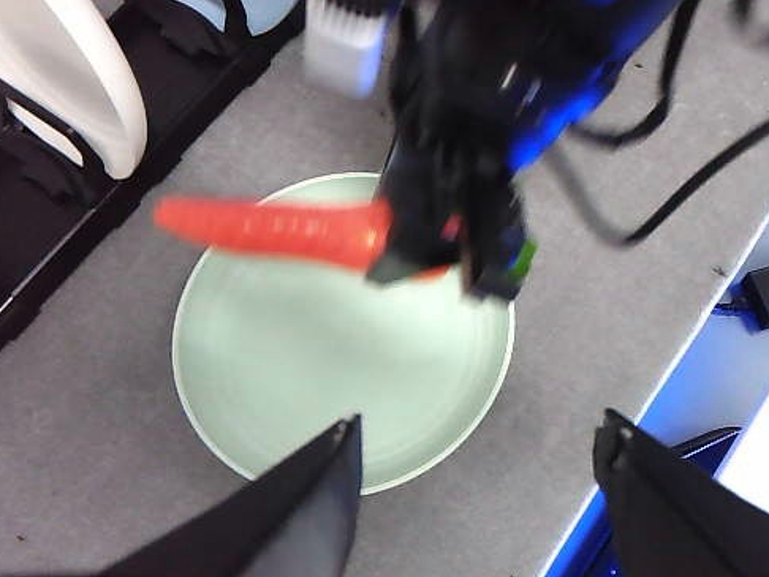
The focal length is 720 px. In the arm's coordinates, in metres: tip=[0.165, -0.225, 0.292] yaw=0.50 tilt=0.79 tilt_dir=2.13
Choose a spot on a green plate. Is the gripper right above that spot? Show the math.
Green plate: at (285, 345)
Where the gripper would land: (519, 557)
Error right in the image ≈ -0.138 m
Error up in the image ≈ 0.122 m
Image right, in the arm's axes = (cos(yaw), sin(yaw)) = (cos(0.50), sin(0.50)) = (0.878, 0.479)
Image up, in the arm's axes = (-sin(yaw), cos(yaw)) = (-0.479, 0.878)
Move = error right * image right + error up * image up = -0.138 * (0.878, 0.479) + 0.122 * (-0.479, 0.878) = (-0.180, 0.041) m
Target = tip + move = (0.165, -0.225) + (-0.180, 0.041) = (-0.015, -0.184) m
Length of the move = sqrt((-0.180)^2 + 0.041^2) = 0.185 m
Lined up (within 0.02 m)? 0.185 >= 0.02, so no
